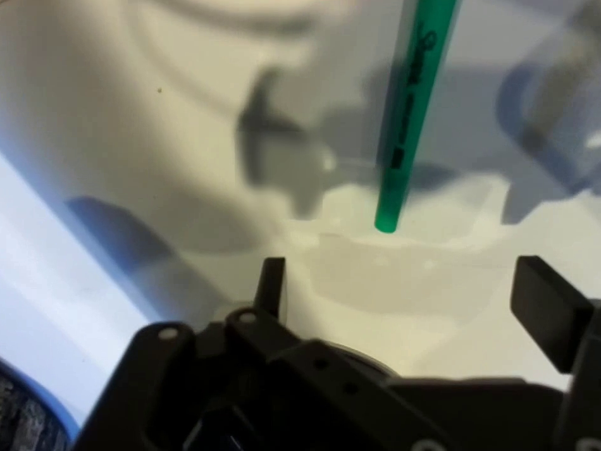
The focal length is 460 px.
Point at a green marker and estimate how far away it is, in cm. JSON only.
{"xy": [415, 108], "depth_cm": 15.0}
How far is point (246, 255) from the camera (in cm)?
21.4
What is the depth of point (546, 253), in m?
0.20
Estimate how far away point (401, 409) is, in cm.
7.7
